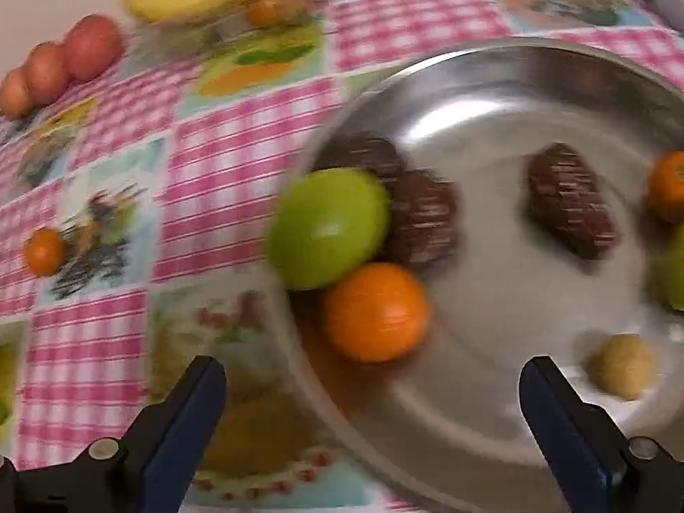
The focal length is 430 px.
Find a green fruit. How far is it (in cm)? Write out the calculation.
Location: (330, 219)
Opposite edges: (270, 261), (383, 187)
Size in the image = √((383 - 270)² + (261 - 187)²) = 135 px
Actual size ≈ 5.0 cm
Depth = focal length × actual size / size in the image = 430 × 5.0 / 135 = 15.9 cm
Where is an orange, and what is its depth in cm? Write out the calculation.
Location: (377, 314)
Opposite edges: (323, 312), (430, 312)
Size in the image = 430 - 323 = 107 px
Actual size ≈ 4.0 cm
Depth = focal length × actual size / size in the image = 430 × 4.0 / 107 = 16.1 cm
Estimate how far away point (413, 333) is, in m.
0.156
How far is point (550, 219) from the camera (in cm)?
17.4
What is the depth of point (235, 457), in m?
0.165
